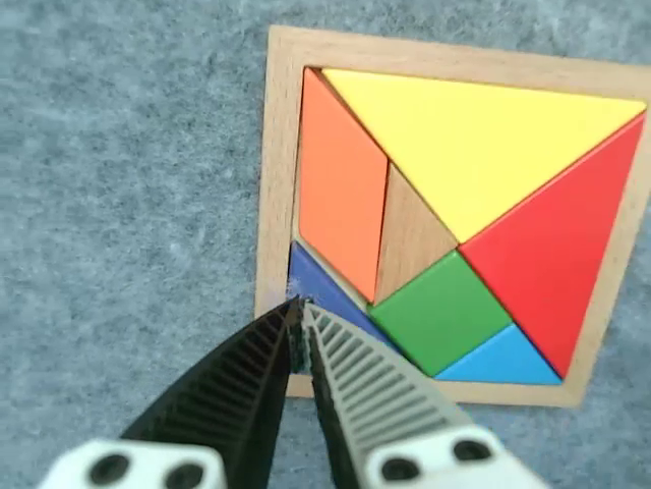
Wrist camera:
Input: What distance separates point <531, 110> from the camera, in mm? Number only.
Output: 135
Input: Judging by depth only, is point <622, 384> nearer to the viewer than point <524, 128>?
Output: no
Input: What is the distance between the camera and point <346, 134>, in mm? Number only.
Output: 134
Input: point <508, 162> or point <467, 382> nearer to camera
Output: point <508, 162>
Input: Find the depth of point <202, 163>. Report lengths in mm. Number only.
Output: 144
